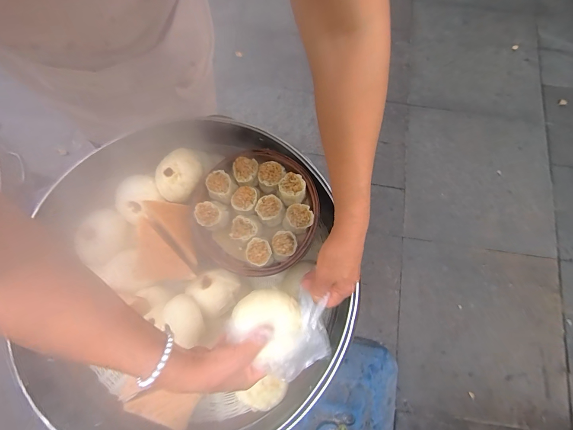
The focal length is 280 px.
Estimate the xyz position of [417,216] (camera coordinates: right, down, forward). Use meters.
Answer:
(0.536, 0.008, 1.153)

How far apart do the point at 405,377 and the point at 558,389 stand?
1.799 feet

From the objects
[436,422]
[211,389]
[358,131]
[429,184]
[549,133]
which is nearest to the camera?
[358,131]

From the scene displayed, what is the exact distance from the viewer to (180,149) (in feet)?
1.610

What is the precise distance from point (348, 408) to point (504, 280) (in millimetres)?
805

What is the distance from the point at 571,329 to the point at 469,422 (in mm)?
526

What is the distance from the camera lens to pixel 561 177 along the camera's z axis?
1.228m

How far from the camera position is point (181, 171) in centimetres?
47.4

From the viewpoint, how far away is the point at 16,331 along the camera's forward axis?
221mm

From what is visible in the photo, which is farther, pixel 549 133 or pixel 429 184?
pixel 549 133

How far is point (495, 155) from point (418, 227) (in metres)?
0.481

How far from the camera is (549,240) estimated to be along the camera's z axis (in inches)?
44.37

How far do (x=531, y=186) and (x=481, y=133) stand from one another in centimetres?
30.3

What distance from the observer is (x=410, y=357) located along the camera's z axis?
1.010 m

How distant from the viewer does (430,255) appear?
3.642 ft

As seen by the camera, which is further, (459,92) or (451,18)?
(451,18)

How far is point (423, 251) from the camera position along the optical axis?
111.2 cm

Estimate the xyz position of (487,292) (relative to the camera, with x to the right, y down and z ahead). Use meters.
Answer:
(0.772, 0.296, 1.083)

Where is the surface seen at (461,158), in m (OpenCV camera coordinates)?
(0.749, -0.243, 1.209)

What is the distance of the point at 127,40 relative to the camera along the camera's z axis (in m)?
0.308

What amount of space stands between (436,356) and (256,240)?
969mm

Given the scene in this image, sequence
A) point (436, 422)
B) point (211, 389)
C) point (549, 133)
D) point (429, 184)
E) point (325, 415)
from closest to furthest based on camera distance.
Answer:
1. point (211, 389)
2. point (325, 415)
3. point (436, 422)
4. point (429, 184)
5. point (549, 133)

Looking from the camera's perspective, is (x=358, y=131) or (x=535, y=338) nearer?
(x=358, y=131)
